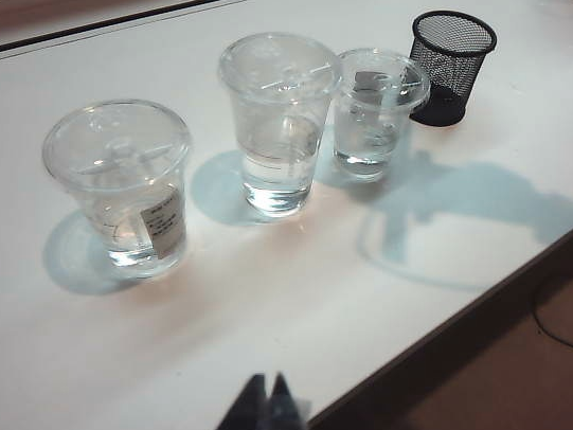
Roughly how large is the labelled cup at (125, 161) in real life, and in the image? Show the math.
Physical size ≈ 13.1 cm
Edge pixels: (87, 106), (184, 244)
Size in pixels = √((184 - 87)² + (244 - 106)²) = 169 px
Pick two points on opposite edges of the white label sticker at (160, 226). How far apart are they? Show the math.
Physical size ≈ 2.9 cm
Edge pixels: (148, 231), (183, 218)
Size in pixels = √((183 - 148)² + (231 - 218)²) = 37 px
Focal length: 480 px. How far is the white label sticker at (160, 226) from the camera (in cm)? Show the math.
Depth = focal length × physical size / size in pixels = 480 × 2.9 / 37 = 37.6 cm
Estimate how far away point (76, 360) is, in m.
0.351
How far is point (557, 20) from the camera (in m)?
0.777
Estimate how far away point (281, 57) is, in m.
0.374
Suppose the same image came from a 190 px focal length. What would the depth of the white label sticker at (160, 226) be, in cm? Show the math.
Depth = focal length × physical size / size in pixels = 190 × 2.9 / 37 = 14.9 cm
